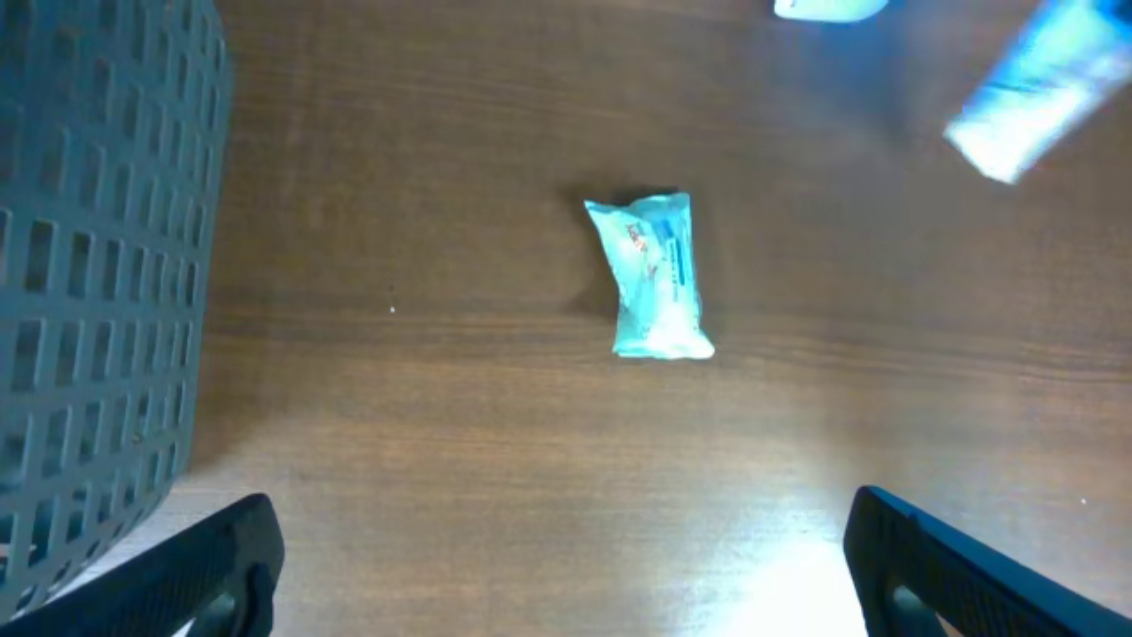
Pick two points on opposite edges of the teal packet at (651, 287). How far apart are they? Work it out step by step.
Real span ≈ 11.4 cm
Edges: (637, 201), (663, 358)
Apparent span = √((663 − 637)² + (358 − 201)²) = 159 px
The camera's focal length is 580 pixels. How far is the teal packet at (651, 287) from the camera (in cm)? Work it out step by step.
Depth = focal length × real span / apparent span = 580 × 11.4 / 159 = 41.6 cm
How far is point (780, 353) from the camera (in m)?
0.453
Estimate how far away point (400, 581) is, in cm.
40.8
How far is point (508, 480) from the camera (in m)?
0.421
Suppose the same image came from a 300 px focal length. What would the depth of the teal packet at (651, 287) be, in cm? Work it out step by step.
Depth = focal length × real span / apparent span = 300 × 11.4 / 159 = 21.5 cm
